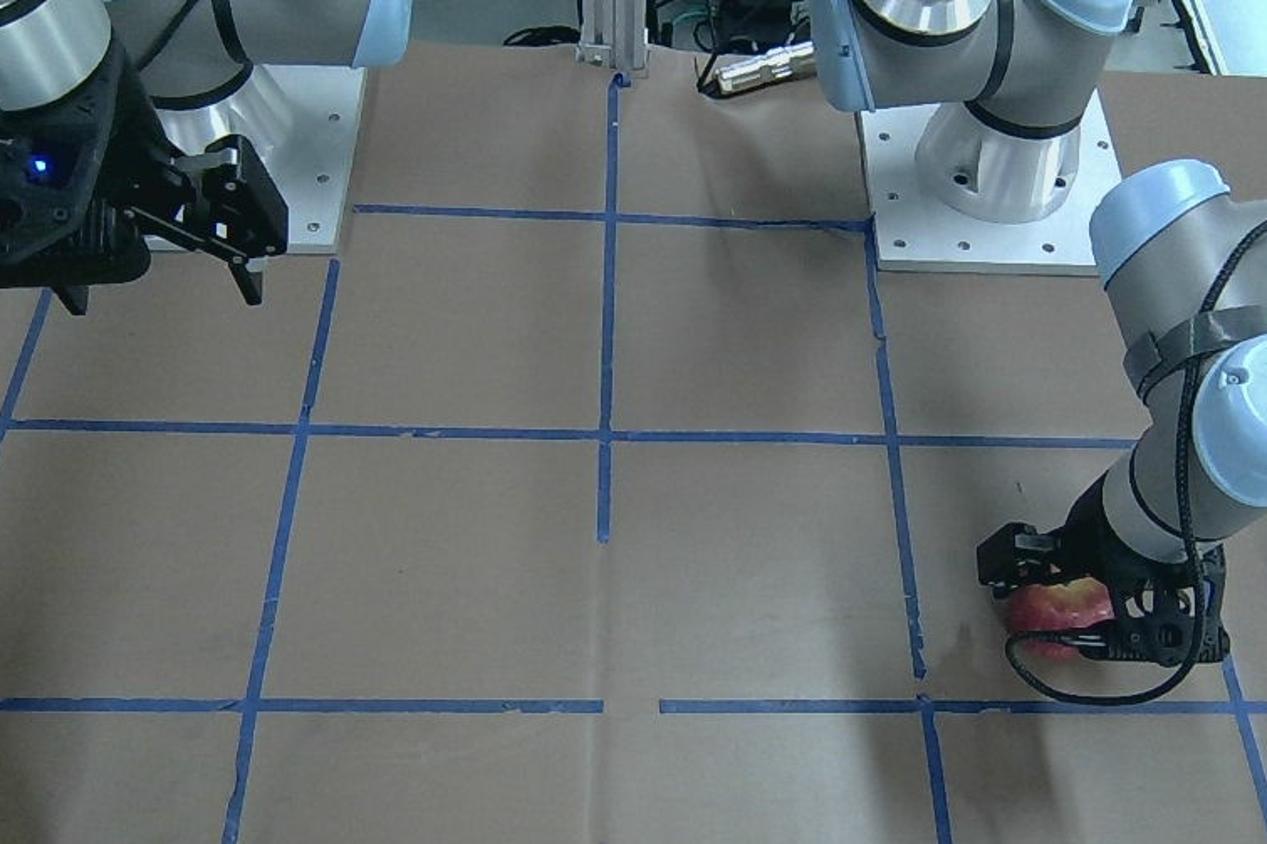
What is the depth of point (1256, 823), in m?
0.83
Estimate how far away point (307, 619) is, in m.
0.88
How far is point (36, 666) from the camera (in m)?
0.85
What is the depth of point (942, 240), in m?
1.08
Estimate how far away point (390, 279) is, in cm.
104.0
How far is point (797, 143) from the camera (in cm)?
114.9
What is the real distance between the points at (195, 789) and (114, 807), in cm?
5.4
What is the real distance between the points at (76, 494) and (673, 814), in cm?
53.4
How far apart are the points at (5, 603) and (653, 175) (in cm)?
66.5
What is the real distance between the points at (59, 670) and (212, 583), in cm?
11.9
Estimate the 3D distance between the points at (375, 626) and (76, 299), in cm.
33.4
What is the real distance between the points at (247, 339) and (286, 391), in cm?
6.3
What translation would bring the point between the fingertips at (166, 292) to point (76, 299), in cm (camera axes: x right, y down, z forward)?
-4.3, 0.6, -1.2
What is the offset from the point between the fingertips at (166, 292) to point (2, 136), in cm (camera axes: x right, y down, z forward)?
1.4, -2.5, -17.5
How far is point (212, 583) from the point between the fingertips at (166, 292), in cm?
31.9
